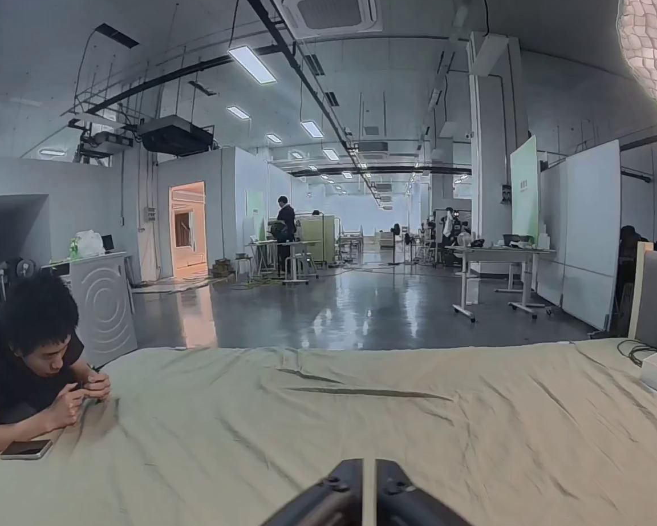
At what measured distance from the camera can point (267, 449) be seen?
49.9 centimetres

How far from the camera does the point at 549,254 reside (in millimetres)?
3349

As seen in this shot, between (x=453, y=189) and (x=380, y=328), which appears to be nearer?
(x=380, y=328)

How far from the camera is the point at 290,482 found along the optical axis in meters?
0.411

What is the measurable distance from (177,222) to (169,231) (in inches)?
15.37

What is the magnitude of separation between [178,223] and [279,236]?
2.887m

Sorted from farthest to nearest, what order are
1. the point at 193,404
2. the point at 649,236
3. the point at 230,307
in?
the point at 649,236, the point at 230,307, the point at 193,404

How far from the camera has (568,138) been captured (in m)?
5.355

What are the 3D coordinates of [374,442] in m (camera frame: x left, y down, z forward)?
(-0.074, 0.312, 0.500)

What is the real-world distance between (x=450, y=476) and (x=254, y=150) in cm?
838.6

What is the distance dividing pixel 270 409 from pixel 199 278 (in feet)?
22.238

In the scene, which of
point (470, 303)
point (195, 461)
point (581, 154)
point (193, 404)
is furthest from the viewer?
point (470, 303)

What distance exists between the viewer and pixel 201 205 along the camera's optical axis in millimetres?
7443

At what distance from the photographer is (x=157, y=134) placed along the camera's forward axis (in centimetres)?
590.1

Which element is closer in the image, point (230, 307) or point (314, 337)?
point (314, 337)

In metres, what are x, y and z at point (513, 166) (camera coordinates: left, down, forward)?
(-2.588, -1.510, 4.085)

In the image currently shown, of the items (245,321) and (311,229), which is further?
(311,229)

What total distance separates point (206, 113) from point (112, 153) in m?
2.349

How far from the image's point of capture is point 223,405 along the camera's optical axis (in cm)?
66.5

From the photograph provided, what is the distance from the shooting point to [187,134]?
6260 millimetres

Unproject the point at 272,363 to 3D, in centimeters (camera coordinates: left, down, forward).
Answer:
(17.0, 29.1, 92.0)

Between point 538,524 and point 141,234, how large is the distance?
26.134 ft

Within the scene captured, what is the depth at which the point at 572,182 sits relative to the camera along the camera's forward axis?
9.223ft
